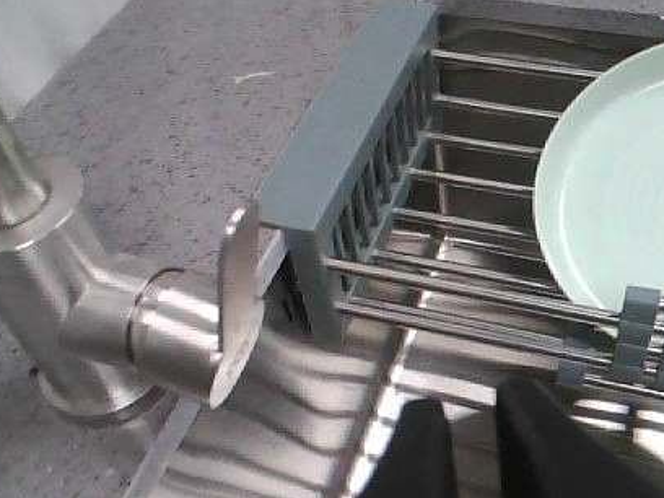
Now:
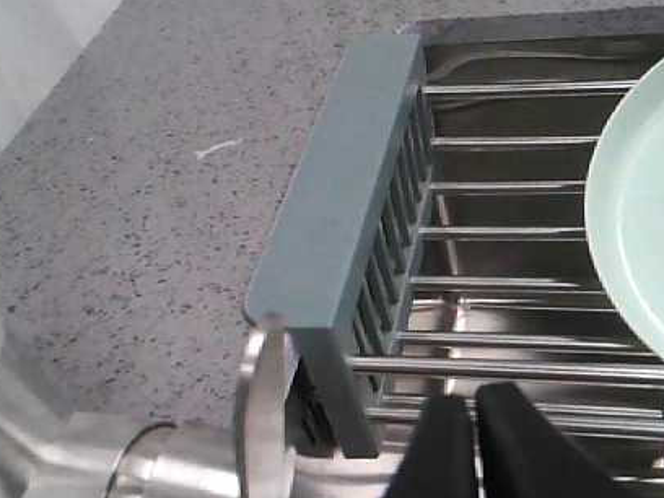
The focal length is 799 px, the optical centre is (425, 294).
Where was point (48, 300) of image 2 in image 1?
[103, 176]
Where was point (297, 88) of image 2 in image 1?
[327, 35]
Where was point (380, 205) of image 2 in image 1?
[373, 143]
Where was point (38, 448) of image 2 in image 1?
[93, 269]
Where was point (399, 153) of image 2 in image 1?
[399, 103]
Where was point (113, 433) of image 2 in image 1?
[142, 268]
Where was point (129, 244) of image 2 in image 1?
[171, 144]
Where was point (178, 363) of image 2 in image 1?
[194, 240]
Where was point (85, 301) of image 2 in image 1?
[131, 182]
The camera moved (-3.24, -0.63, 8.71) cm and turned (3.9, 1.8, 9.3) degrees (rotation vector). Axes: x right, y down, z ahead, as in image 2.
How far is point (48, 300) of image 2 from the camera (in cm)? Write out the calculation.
Match in image 1: (103, 176)
Lens distortion: small
Corrected for the turn = (103, 176) rotated by (-3.9, -1.8, -9.3) degrees = (65, 286)
Disparity in x = 65 − 48 = 17 px
Pixels from centre = 65 − 425 = -360 px
Depth = (focal length × move right − pixels from centre × move ahead) ÷ disparity = (799 × (-3.24) − (-360) × 8.71) ÷ 17 = (-2588.76 − (-3135.6)) ÷ 17 = 546.84 ÷ 17 = 32.2 cm
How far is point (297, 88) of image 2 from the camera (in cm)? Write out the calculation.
Match in image 1: (327, 35)
Lens distortion: small
Corrected for the turn = (327, 35) rotated by (-3.9, -1.8, -9.3) degrees = (268, 113)
Disparity in x = 268 − 297 = -29 px
Pixels from centre = 268 − 425 = -157 px
Depth = (focal length × move right − pixels from centre × move ahead) ÷ disparity = (799 × (-3.24) − (-157) × 8.71) ÷ (-29) = (-2588.76 − (-1367.47)) ÷ (-29) = -1221.29 ÷ (-29) = 42.1 cm
